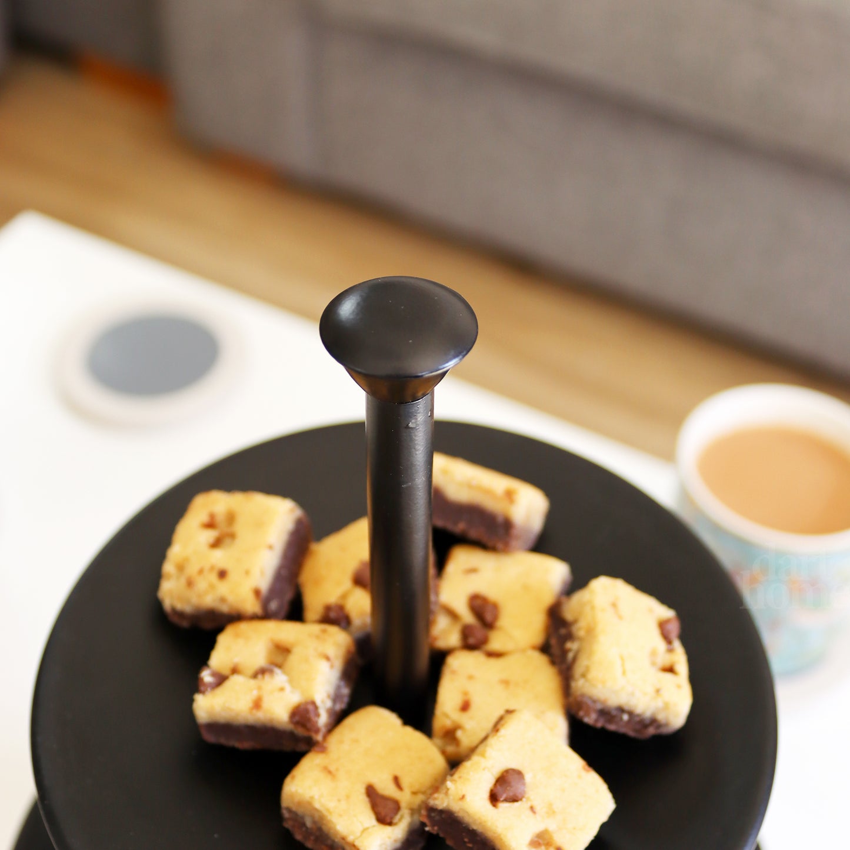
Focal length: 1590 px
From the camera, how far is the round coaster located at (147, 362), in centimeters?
79.1 cm from the camera.
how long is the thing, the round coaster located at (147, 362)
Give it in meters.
That's around 0.091 m.
